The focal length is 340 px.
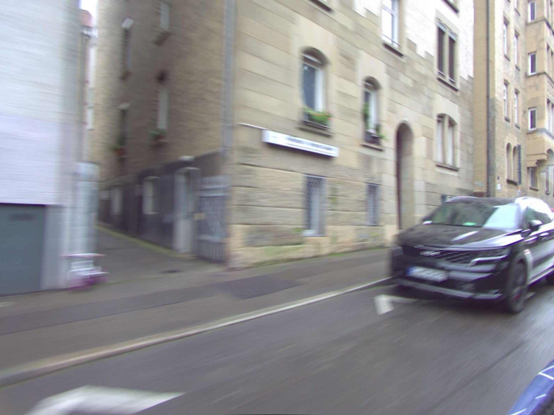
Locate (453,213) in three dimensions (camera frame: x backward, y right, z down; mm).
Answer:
(-7228, 3699, 127)

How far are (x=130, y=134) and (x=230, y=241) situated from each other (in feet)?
26.5

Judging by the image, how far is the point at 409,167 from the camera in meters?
12.3

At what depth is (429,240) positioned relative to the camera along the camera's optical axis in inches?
208

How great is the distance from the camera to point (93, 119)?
58.1 feet

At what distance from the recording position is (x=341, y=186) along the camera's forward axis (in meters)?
9.42

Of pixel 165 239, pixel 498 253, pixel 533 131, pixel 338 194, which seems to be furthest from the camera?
pixel 533 131

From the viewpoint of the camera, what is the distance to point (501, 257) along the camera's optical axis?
4.74 metres

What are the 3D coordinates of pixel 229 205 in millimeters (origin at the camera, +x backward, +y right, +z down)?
(-7478, -1048, -51)

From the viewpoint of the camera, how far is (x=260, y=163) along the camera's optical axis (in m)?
7.62

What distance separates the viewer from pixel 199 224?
8.45 m

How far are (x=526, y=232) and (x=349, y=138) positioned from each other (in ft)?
17.4

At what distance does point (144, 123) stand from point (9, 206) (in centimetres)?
767

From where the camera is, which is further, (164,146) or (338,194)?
(164,146)

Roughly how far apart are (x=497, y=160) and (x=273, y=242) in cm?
1550

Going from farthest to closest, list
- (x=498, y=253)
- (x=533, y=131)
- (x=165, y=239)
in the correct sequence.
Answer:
(x=533, y=131) → (x=165, y=239) → (x=498, y=253)

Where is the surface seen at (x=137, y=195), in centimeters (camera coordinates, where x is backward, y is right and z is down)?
(-1210, -493, -40)

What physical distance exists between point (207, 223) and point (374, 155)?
5497 millimetres

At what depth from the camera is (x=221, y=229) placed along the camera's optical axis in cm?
771

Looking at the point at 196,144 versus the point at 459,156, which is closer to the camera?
the point at 196,144

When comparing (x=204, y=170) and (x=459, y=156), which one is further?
(x=459, y=156)

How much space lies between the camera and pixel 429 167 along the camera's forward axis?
1284cm

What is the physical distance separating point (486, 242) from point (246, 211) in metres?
4.33
